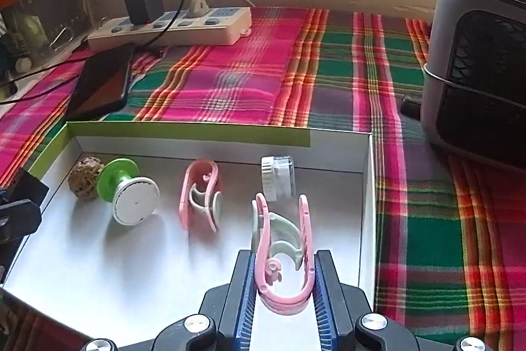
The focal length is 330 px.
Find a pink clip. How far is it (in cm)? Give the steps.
Pixel: (202, 173)
Edges: (181, 195), (220, 195)
Span in the image = 220 − 181 = 39 px
Actual span ≈ 2.4 cm
Distance from the camera = focal length × actual span / span in the image = 330 × 2.4 / 39 = 20.3 cm
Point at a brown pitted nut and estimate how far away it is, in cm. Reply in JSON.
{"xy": [87, 168], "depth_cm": 19.9}
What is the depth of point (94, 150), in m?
0.24
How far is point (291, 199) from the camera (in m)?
0.20
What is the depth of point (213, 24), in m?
0.36
